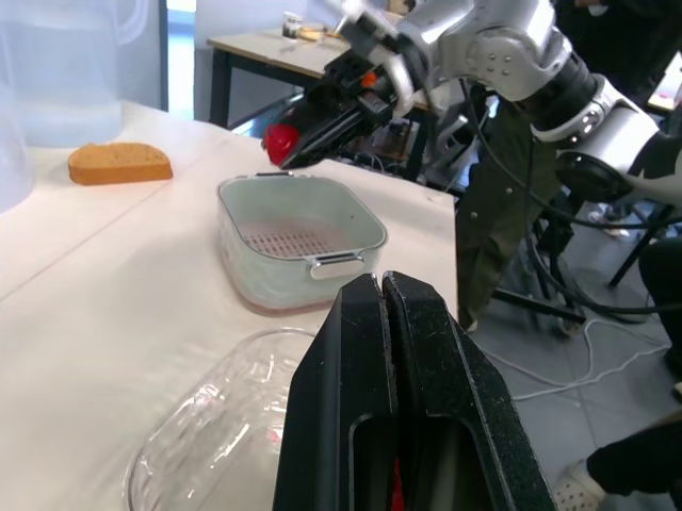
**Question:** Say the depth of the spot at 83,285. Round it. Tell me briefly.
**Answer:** 37 cm.

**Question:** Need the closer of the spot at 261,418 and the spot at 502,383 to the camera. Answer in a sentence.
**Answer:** The spot at 502,383 sits closer.

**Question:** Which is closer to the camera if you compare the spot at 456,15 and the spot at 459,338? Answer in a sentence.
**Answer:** The spot at 459,338 is closer to the camera.

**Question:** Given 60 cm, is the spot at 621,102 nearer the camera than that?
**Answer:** Yep

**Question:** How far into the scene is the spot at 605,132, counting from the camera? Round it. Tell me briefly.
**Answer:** About 33 cm from the camera.

